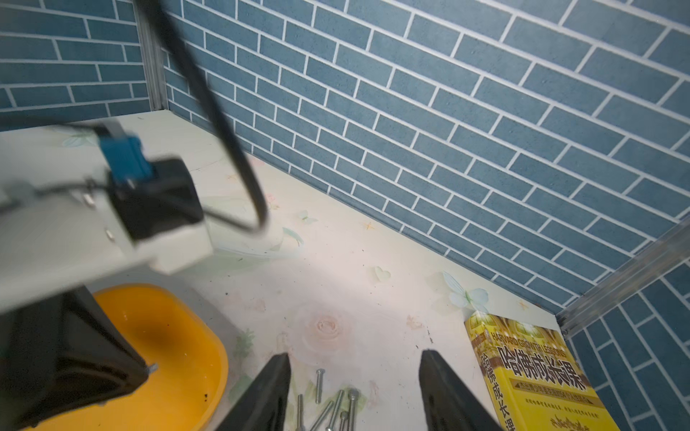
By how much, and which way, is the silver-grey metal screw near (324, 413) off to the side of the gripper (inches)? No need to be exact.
1in left

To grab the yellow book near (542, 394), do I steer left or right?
right

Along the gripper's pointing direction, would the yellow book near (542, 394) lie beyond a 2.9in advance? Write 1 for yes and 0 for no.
1

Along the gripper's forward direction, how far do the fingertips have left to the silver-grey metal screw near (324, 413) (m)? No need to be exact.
roughly 0.10m

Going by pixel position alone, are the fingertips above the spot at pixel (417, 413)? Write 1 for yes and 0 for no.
1

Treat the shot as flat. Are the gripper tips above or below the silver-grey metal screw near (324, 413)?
above

